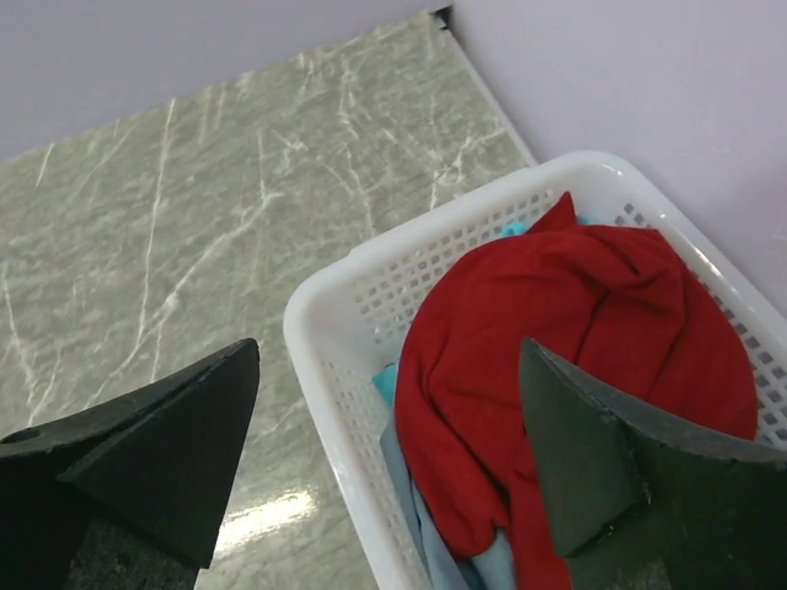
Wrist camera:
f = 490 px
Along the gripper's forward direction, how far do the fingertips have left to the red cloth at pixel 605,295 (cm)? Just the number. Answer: 10.5
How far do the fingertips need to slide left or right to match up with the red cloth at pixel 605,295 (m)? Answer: right: 0.127
